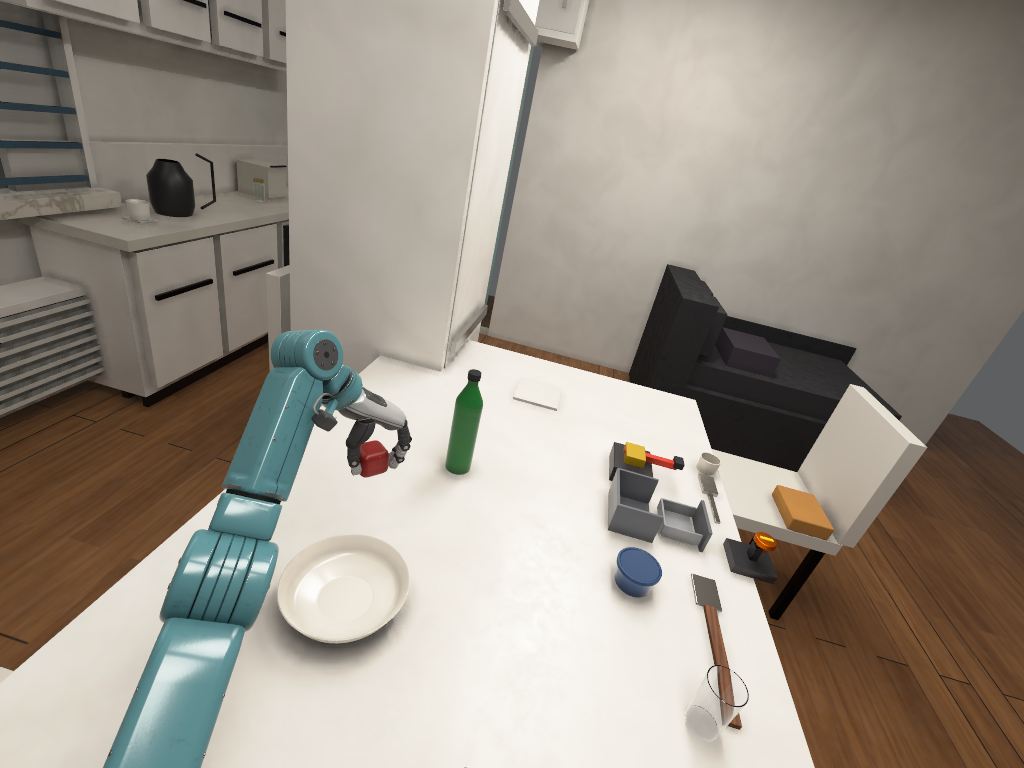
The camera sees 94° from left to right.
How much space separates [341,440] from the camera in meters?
1.378

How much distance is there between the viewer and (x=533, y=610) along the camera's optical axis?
1.012 metres

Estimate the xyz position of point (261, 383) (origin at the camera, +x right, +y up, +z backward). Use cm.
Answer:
(-154.1, 0.3, -296.1)

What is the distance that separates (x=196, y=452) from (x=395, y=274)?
145.8cm

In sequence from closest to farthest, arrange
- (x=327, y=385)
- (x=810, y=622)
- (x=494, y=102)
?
(x=327, y=385)
(x=494, y=102)
(x=810, y=622)

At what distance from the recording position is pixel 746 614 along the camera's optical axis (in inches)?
43.95

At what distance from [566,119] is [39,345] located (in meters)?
3.344

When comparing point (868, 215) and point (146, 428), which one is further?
point (868, 215)

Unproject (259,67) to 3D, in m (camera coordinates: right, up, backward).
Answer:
(-1.751, 2.195, -3.337)

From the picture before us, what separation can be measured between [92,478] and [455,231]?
6.280ft

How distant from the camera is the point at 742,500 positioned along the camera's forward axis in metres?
2.017

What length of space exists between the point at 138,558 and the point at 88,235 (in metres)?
1.424

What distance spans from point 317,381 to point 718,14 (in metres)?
3.761

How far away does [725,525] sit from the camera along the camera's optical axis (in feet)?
4.550

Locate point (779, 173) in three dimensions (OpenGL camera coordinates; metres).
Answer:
(1.884, 1.482, -3.388)

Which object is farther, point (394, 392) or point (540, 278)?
point (540, 278)

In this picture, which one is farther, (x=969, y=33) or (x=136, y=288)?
(x=969, y=33)

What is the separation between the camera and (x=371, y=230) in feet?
5.497

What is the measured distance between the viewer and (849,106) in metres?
3.155

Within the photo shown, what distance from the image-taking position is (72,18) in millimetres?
2083

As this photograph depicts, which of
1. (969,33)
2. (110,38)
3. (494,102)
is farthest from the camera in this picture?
(969,33)

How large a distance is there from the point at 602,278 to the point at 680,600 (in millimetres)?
3150

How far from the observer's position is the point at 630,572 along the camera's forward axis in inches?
42.52
